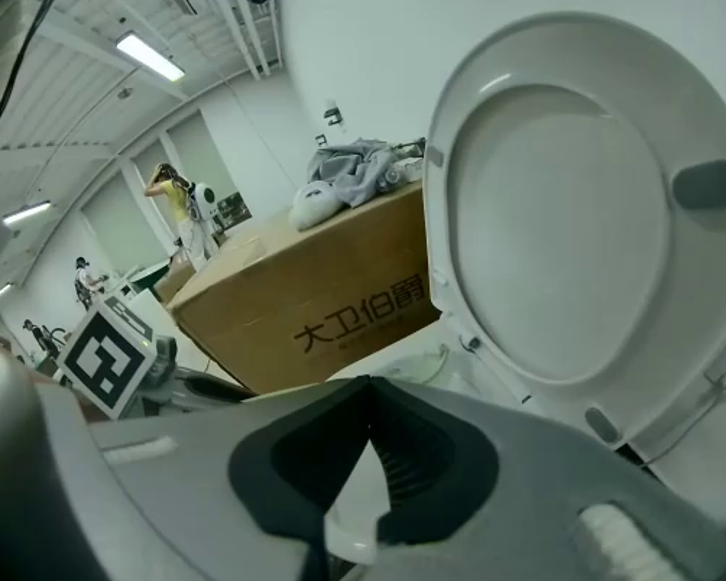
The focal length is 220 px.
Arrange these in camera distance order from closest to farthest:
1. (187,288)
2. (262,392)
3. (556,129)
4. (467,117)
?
1. (556,129)
2. (467,117)
3. (187,288)
4. (262,392)

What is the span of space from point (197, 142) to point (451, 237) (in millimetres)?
4088

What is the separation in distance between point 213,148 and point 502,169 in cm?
397.4

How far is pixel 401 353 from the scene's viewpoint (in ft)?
1.437

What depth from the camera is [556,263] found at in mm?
158

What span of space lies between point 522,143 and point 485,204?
87 mm

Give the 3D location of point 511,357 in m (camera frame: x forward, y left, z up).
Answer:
(0.253, -0.194, -0.092)

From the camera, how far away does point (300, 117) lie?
2.549 metres

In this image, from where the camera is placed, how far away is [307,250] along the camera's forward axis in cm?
41.0

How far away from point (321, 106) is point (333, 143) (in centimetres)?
40.1

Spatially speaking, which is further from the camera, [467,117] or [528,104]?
[467,117]

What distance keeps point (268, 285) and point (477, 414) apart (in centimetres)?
43.2

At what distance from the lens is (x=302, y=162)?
2.875 meters

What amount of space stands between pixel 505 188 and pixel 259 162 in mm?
3566

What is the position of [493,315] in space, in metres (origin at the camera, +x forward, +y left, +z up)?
(0.278, -0.181, -0.037)

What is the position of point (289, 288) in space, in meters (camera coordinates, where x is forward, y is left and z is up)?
(0.445, 0.151, 0.003)

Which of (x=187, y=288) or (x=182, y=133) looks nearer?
(x=187, y=288)

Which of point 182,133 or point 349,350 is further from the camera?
point 182,133

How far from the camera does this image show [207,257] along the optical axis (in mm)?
2267

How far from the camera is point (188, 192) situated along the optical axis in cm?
193.2

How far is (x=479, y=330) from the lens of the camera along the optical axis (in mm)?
294

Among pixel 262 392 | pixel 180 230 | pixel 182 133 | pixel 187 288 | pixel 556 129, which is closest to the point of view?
pixel 556 129

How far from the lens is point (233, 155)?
265.7 cm
